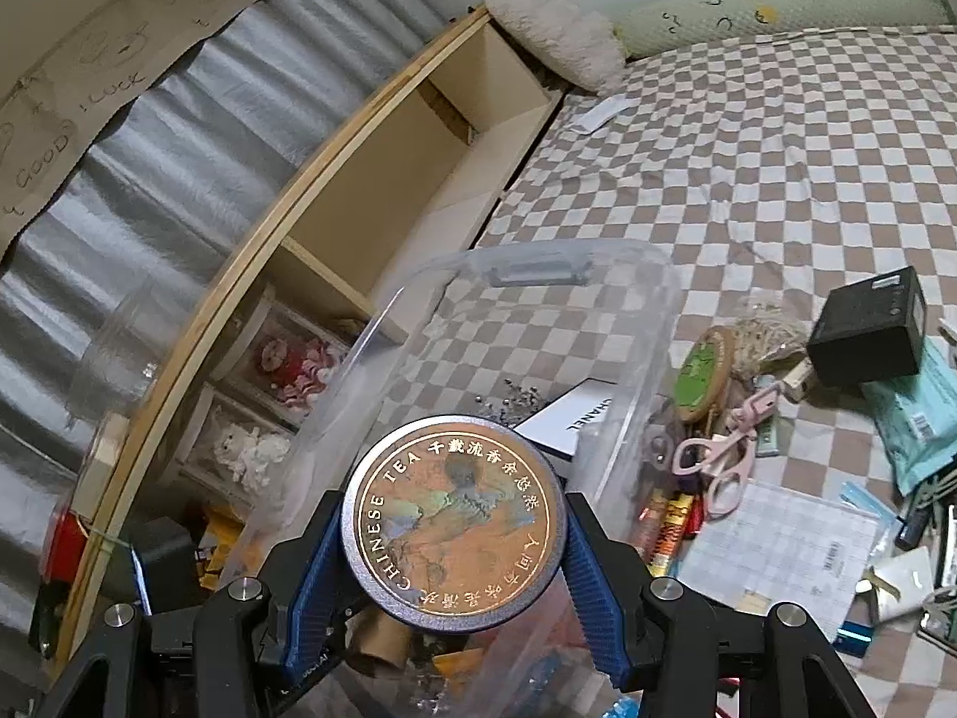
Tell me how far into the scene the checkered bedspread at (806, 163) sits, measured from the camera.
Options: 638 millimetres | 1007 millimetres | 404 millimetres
404 millimetres
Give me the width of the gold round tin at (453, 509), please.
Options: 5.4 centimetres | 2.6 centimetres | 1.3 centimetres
5.4 centimetres
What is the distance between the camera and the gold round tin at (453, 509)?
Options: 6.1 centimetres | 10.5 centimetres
10.5 centimetres
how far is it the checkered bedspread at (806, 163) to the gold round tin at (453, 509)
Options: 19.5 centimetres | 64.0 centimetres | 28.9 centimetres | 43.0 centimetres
64.0 centimetres
